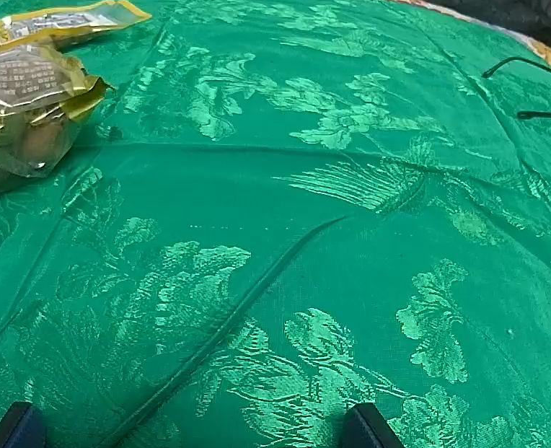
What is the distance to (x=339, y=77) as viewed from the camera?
0.951 ft

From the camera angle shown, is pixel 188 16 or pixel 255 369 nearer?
pixel 255 369

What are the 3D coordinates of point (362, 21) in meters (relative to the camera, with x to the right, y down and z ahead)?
(0.095, -0.205, 0.414)

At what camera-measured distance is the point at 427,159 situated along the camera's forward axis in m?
0.227

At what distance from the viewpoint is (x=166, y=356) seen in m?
0.126

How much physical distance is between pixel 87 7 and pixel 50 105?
8.72 inches

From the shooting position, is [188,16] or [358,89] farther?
[188,16]

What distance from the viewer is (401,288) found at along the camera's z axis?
159 mm

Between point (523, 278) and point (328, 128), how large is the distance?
0.124 m

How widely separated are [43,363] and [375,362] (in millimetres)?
104

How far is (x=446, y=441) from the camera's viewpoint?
0.117m

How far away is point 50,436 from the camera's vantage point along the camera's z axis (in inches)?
3.96

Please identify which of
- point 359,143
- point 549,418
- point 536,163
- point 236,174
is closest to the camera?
point 549,418

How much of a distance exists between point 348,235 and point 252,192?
1.73 inches

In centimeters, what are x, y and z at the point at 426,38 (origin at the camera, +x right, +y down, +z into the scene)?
(15.9, -19.0, 40.9)

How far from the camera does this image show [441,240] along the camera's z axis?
182mm

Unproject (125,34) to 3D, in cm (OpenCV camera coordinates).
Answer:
(-11.1, -15.6, 32.0)

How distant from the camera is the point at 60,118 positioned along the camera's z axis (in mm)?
161

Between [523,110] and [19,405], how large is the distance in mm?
382

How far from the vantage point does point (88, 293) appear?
0.138 m

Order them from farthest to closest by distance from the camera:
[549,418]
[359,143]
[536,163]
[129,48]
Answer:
[129,48], [536,163], [359,143], [549,418]

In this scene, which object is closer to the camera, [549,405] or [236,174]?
[549,405]

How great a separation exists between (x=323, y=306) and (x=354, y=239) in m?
0.037
